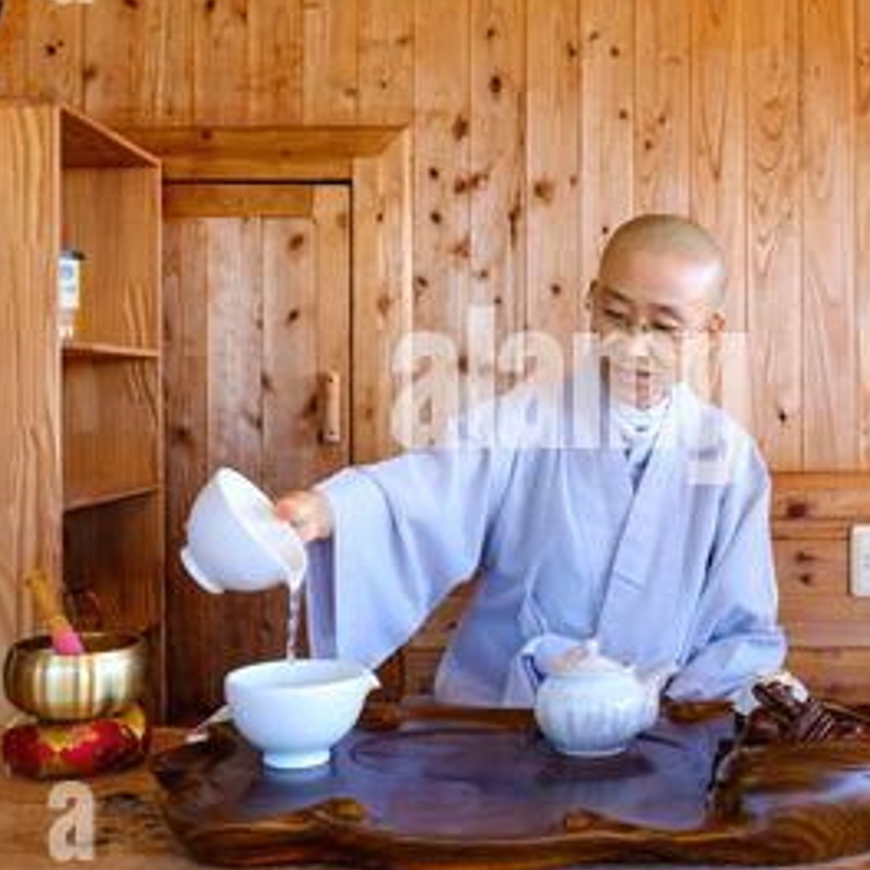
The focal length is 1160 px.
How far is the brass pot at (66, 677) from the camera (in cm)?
119.3
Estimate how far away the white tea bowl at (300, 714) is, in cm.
109.5
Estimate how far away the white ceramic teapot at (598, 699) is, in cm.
115.1
